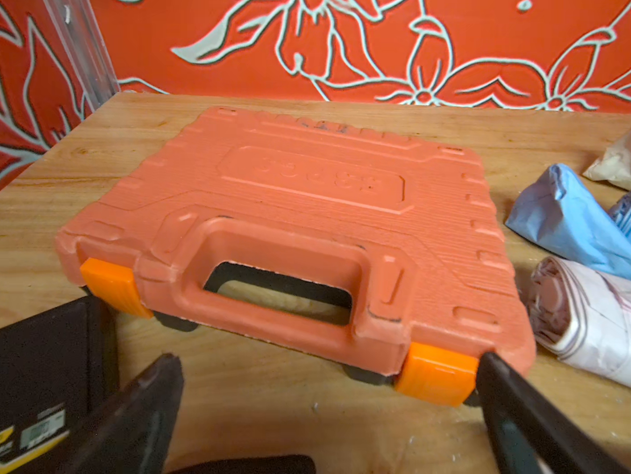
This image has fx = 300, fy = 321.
### Estimate the physical length of the tool case from the picture.
(A) 256 mm (B) 556 mm
A

